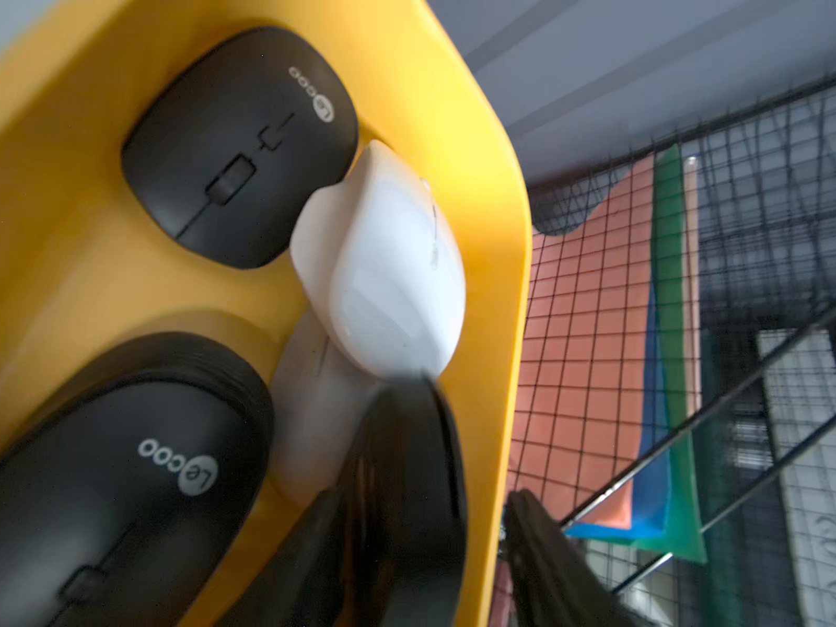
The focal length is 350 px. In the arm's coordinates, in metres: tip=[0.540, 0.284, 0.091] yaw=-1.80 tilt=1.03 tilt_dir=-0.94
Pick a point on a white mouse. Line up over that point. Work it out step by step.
White mouse: at (387, 273)
Where the gripper would land: (347, 484)
Gap right in the image ~ -0.014 m, ignoring height (the point only appears right of the landing spot because of the viewpoint)
Gap up in the image ~ 0.060 m
Image right, in the arm's axes = (cos(yaw), sin(yaw)) = (cos(-1.80), sin(-1.80)) = (-0.227, -0.974)
Image up, in the arm's axes = (-sin(yaw), cos(yaw)) = (0.974, -0.227)
Move = gap right * image right + gap up * image up = -0.014 * (-0.227, -0.974) + 0.060 * (0.974, -0.227) = (0.062, 0.000) m
Target = tip + move = (0.540, 0.284) + (0.062, 0.000) = (0.602, 0.284) m
Distance to move = sqrt(0.062**2 + 0.000**2) = 0.062 m
Lined up before the move (within 0.02 m)? 0.062 >= 0.02, so no
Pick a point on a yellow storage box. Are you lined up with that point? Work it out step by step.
Yellow storage box: at (500, 217)
Where the gripper would land: (347, 484)
Gap right in the image ~ 0.070 m
Gap up in the image ~ 0.114 m
Image right, in the arm's axes = (cos(yaw), sin(yaw)) = (cos(-1.80), sin(-1.80)) = (-0.227, -0.974)
Image up, in the arm's axes = (-sin(yaw), cos(yaw)) = (0.974, -0.227)
Move = gap right * image right + gap up * image up = 0.070 * (-0.227, -0.974) + 0.114 * (0.974, -0.227) = (0.095, -0.094) m
Target = tip + move = (0.540, 0.284) + (0.095, -0.094) = (0.635, 0.190) m
Distance to move = sqrt(0.095**2 + (-0.094)**2) = 0.134 m
Lined up (within 0.02 m)? 0.134 >= 0.02, so no
